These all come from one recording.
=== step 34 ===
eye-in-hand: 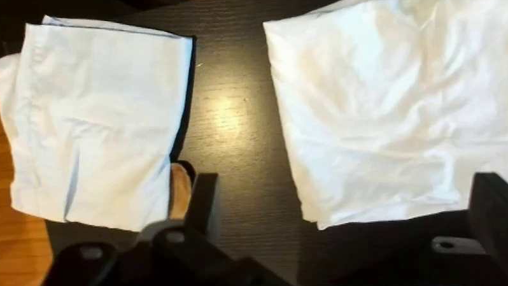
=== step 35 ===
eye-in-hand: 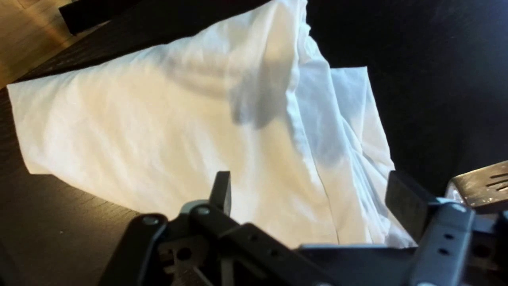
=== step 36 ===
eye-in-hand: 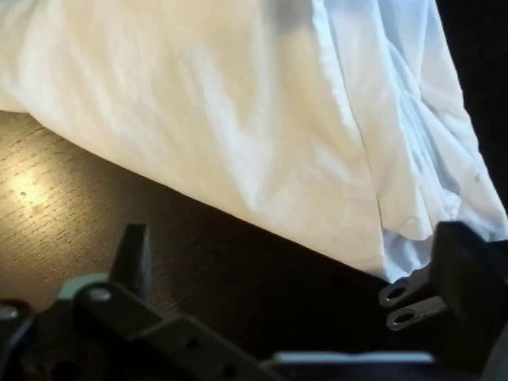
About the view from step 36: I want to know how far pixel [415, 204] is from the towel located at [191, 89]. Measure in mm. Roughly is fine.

Approx. 179 mm.

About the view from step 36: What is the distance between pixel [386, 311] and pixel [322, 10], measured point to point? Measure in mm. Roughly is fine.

Approx. 266 mm.

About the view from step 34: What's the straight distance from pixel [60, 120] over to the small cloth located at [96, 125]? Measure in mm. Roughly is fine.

Approx. 54 mm.

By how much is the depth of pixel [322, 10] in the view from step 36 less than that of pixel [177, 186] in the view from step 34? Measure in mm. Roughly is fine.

279 mm.

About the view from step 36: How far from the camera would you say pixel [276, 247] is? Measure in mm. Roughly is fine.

Approx. 445 mm.

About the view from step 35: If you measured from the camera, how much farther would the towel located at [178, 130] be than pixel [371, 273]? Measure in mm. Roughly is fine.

Approx. 168 mm.

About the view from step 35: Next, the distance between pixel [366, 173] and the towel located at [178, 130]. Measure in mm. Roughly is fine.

Approx. 194 mm.

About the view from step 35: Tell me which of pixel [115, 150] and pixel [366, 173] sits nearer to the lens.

Pixel [115, 150].

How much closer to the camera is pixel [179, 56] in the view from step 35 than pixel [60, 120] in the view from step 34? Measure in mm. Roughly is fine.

406 mm.

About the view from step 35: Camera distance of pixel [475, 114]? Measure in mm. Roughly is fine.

Approx. 329 mm.

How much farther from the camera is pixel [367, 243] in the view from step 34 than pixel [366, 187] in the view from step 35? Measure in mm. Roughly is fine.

268 mm.

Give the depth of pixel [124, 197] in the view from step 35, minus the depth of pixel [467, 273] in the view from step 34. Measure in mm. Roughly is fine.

-281 mm.

